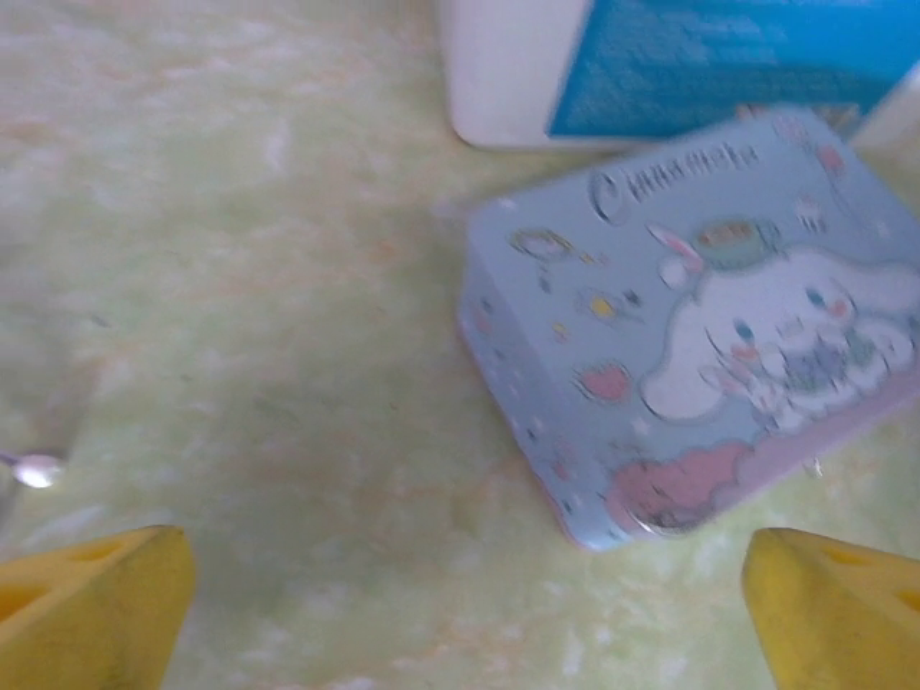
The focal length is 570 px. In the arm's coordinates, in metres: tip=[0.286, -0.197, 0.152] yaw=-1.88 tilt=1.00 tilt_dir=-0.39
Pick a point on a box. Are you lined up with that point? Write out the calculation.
Box: pixel (692, 312)
Where the gripper would land if lowered straight down: (423, 588)
Gap right in the picture ≈ 0.085 m
Gap up in the picture ≈ 0.085 m
Picture right, in the arm's axes = (cos(yaw), sin(yaw)) = (cos(-1.88), sin(-1.88)) = (-0.304, -0.953)
Picture up, in the arm's axes = (-sin(yaw), cos(yaw)) = (0.953, -0.304)
Move = gap right * picture right + gap up * picture up = 0.085 * (-0.304, -0.953) + 0.085 * (0.953, -0.304) = (0.055, -0.107) m
New position = tip + move = (0.286, -0.197) + (0.055, -0.107) = (0.341, -0.304) m
Distance to move = sqrt(0.055^2 + (-0.107)^2) = 0.120 m
Lined up (within 0.02 m)? 0.120 >= 0.02, so no
